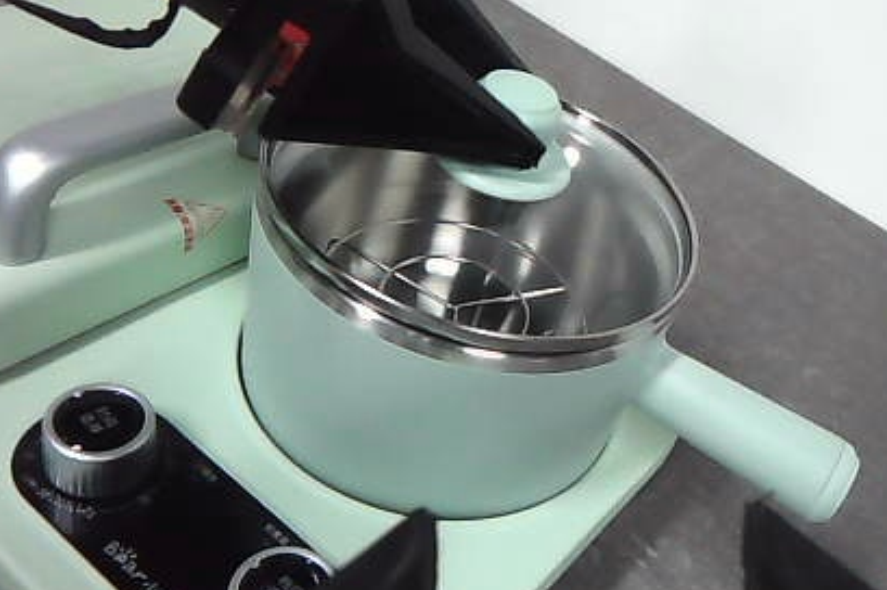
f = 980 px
> how far ahead along the gripper direction is the steel-lined pot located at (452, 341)
Answer in a sentence.
The gripper's remaining advance to be level with the steel-lined pot is 16.8cm.
> how much left or right till im lined up with the steel-lined pot
Answer in a sentence.
Lining my fingers up with the steel-lined pot takes a sideways move of 4.2cm to the left.
> sideways offset the knob located at (100, 426) vs gripper
Answer in a sentence.
The lateral offset of the knob located at (100, 426) from the gripper fingertips is 15.5cm to the left.
> How far in front of the tool tip does the knob located at (100, 426) sit along the gripper's pointing direction, ignoring sideways offset? Answer in a sentence.
Along the tool axis, the knob located at (100, 426) sits beyond the tool tip by 17.3cm.
